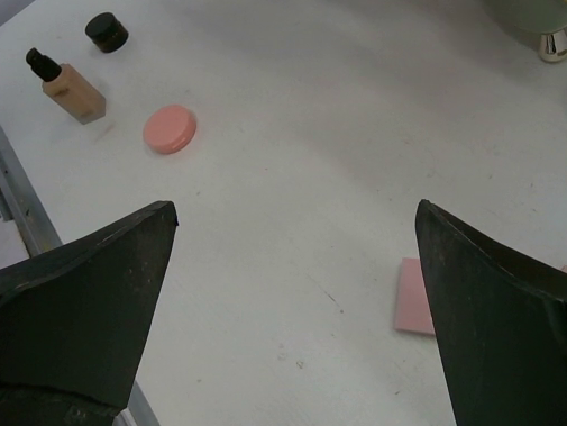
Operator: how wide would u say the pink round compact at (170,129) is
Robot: Approximately 57 millimeters.
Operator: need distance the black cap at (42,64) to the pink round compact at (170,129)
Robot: Approximately 156 millimeters.
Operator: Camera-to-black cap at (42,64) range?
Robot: Approximately 467 millimeters.
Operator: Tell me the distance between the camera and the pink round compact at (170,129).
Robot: Approximately 466 millimeters.
